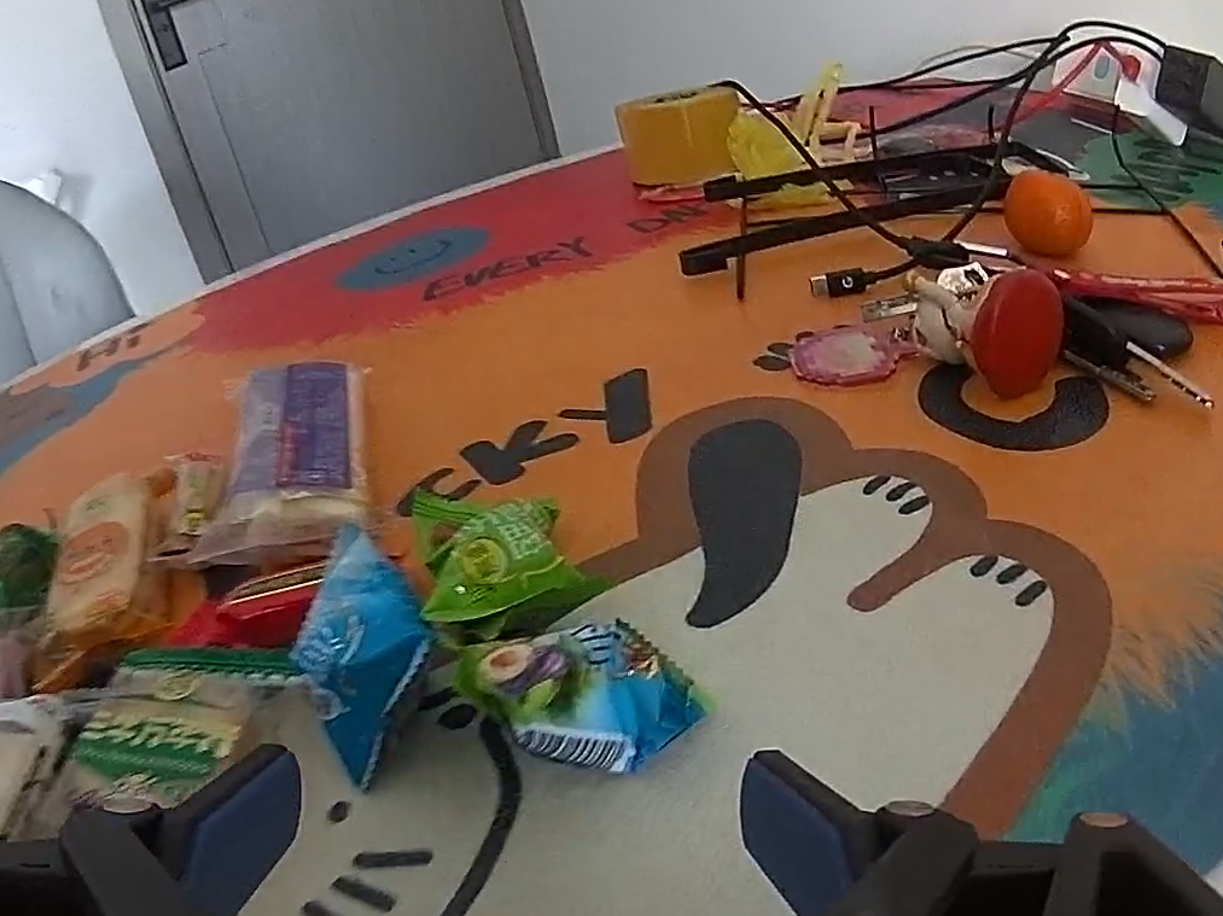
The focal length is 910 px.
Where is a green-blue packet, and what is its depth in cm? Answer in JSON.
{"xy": [588, 692], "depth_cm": 18.5}
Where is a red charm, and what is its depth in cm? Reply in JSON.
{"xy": [1023, 330], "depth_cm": 25.3}
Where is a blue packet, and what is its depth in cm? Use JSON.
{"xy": [365, 655], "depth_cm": 20.8}
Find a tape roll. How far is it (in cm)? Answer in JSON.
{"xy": [679, 130], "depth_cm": 50.0}
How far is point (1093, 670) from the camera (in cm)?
17.8
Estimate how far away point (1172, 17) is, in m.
0.450
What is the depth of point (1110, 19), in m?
0.511
